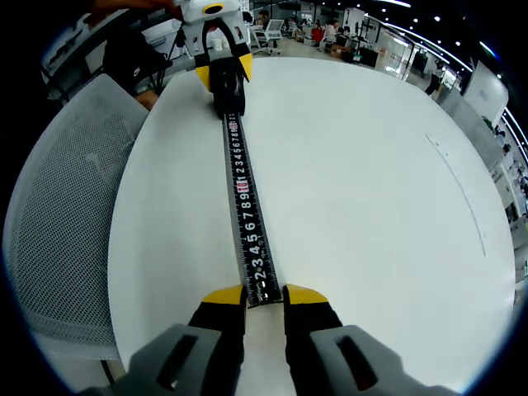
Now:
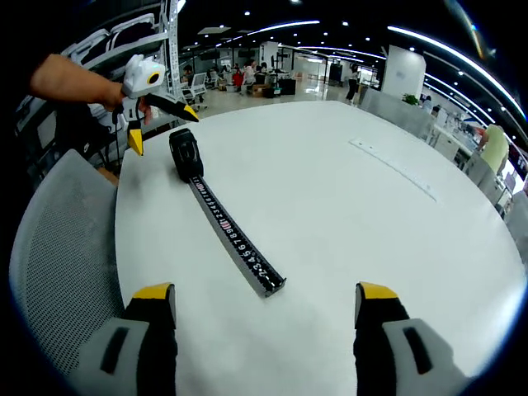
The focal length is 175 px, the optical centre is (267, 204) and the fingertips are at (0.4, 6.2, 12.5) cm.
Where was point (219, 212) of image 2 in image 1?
[241, 165]
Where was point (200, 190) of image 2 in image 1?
[231, 131]
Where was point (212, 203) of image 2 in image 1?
[239, 151]
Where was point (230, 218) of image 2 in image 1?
[252, 178]
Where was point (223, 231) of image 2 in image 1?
[235, 194]
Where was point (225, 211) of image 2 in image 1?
[250, 167]
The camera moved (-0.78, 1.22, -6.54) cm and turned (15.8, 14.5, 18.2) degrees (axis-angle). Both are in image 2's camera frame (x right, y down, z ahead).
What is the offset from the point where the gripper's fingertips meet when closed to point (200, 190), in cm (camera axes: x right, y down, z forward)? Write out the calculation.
In image 1: (231, 131)
Lens distortion: small
Without the rotation = (231, 131) rotated by (-15.8, -14.5, -18.2) degrees = (171, 200)
Parallax in x = 171 - 200 = -29 px
Pixels from centre = 171 - 267 = -96 px
Depth = (focal length × move right - pixels from centre × move ahead) / parallax = (175 × (-0.78) - (-96) × (-6.54)) / (-29) = (-136.5 - 627.84) / (-29) = -764.34 / (-29) = 26.4 cm
Right of the camera ≈ -10.5 cm
Down from the camera ≈ -2.1 cm
Offset = (right, down, depth) - fingertips = (-10.5, -2.1, 26.4) - (0.4, 6.2, 12.5) = (-10.9, -8.3, 13.9) cm
Between the fingers? no
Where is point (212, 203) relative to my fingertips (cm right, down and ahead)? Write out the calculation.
In image 1: (239, 151)
Lens distortion: small
Without the rotation = (239, 151) rotated by (-15.8, -14.5, -18.2) degrees = (184, 217)
Parallax in x = 184 - 212 = -28 px
Pixels from centre = 184 - 267 = -83 px
Depth = (focal length × move right - pixels from centre × move ahead) / parallax = (175 × (-0.78) - (-83) × (-6.54)) / (-28) = (-136.5 - 542.82) / (-28) = -679.32 / (-28) = 24.3 cm
Right of the camera ≈ -7.9 cm
Down from the camera ≈ -0.1 cm
Offset = (right, down, depth) - fingertips = (-7.9, -0.1, 24.3) - (0.4, 6.2, 12.5) = (-8.3, -6.3, 11.8) cm
Between the fingers? no
